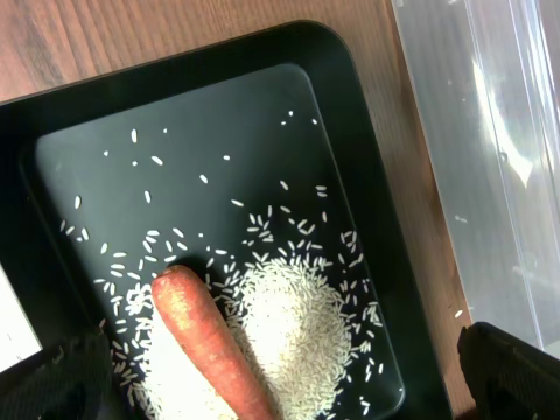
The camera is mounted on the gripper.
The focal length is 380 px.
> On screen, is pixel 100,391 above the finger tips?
no
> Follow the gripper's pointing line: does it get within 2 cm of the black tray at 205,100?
no
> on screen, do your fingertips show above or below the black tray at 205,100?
below
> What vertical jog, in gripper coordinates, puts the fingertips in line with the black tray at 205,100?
up 3.4 cm
